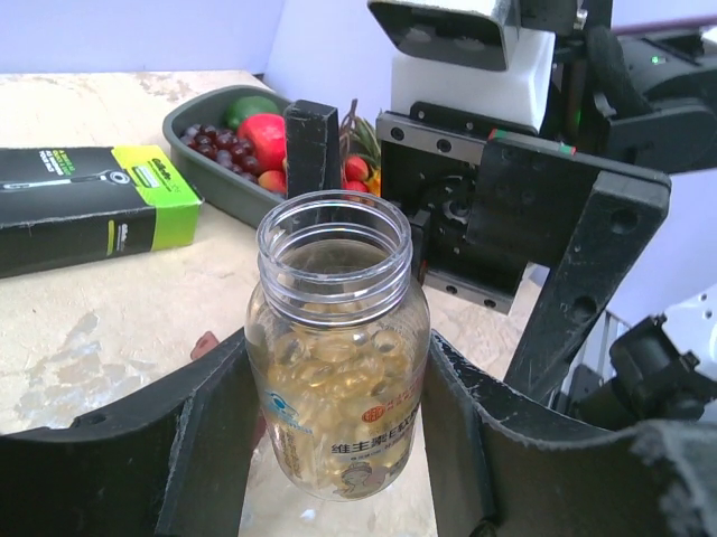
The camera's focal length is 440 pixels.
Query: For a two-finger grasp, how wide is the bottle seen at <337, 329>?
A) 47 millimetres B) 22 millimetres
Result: A
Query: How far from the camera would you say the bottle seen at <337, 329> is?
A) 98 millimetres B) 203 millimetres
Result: A
